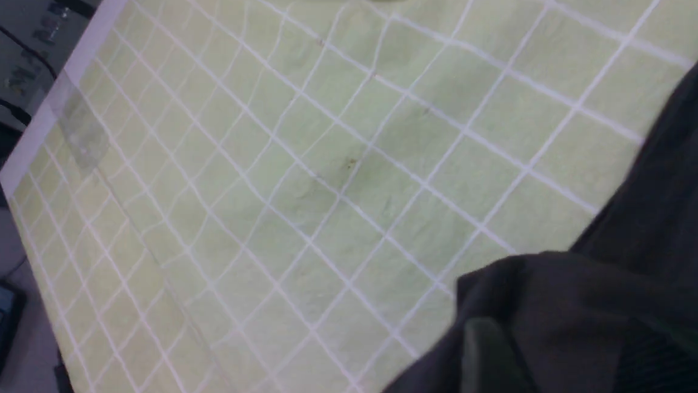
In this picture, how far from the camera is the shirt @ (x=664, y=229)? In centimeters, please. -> 24.3 centimeters
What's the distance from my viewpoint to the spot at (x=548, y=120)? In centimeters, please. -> 29.4 centimeters
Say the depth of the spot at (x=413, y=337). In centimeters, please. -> 31.1 centimeters
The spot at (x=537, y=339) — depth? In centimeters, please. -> 23.2 centimeters
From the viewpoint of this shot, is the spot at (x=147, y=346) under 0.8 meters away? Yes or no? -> Yes
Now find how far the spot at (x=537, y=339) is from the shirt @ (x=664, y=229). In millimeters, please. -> 77 millimeters
